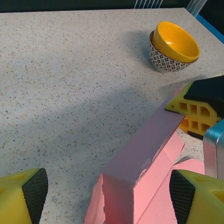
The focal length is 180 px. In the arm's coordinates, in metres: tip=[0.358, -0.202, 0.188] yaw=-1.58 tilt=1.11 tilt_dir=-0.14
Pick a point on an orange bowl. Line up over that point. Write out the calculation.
Orange bowl: at (175, 44)
Where the gripper would land: (72, 215)
Error right in the picture ~ 0.194 m
Error up in the picture ~ 0.358 m
Picture right, in the arm's axes = (cos(yaw), sin(yaw)) = (cos(-1.58), sin(-1.58)) = (-0.009, -1.000)
Picture up, in the arm's axes = (-sin(yaw), cos(yaw)) = (1.000, -0.009)
Move = error right * picture right + error up * picture up = 0.194 * (-0.009, -1.000) + 0.358 * (1.000, -0.009) = (0.356, -0.197) m
New position = tip + move = (0.358, -0.202) + (0.356, -0.197) = (0.714, -0.399) m
Length of the move = sqrt(0.356**2 + (-0.197)**2) = 0.407 m
Lined up to begin with (within 0.02 m)? 0.407 >= 0.02, so no
